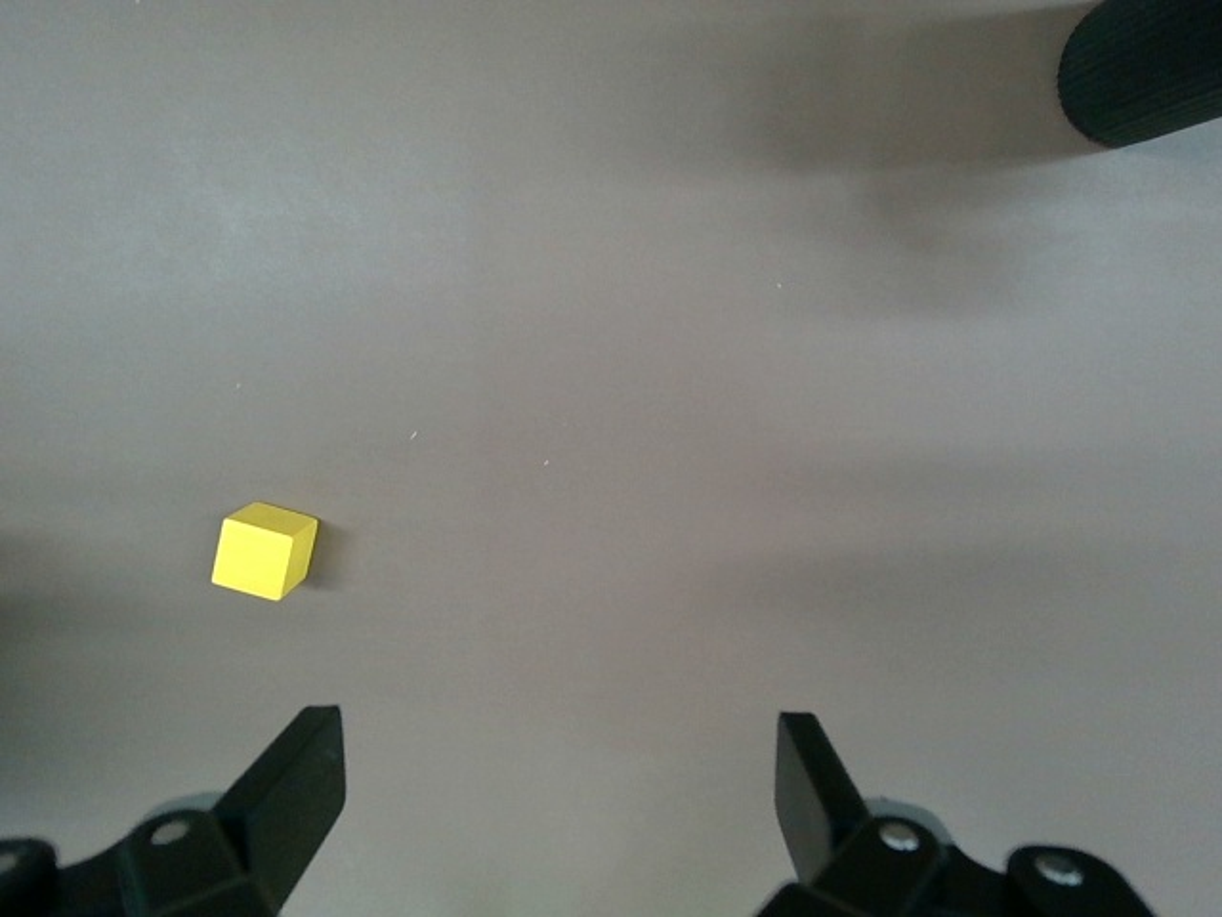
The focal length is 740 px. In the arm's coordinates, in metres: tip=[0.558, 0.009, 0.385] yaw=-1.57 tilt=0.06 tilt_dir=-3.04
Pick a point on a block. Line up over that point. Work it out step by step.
Block: at (264, 545)
Going straight down, the gripper lands at: (592, 453)
Gap right in the image ≈ -0.227 m
Gap up in the image ≈ -0.053 m
Image right, in the arm's axes = (cos(yaw), sin(yaw)) = (cos(-1.57), sin(-1.57)) = (0.001, -1.000)
Image up, in the arm's axes = (-sin(yaw), cos(yaw)) = (1.000, 0.001)
Move = gap right · image right + gap up · image up = -0.227 · (0.001, -1.000) + (-0.053) · (1.000, 0.001) = (-0.053, 0.227) m
Goal = tip + move = (0.558, 0.009) + (-0.053, 0.227) = (0.505, 0.236) m
Distance to move = √((-0.053)² + 0.227²) = 0.233 m
Lined up to begin with (within 0.02 m)? 0.233 ≥ 0.02, so no
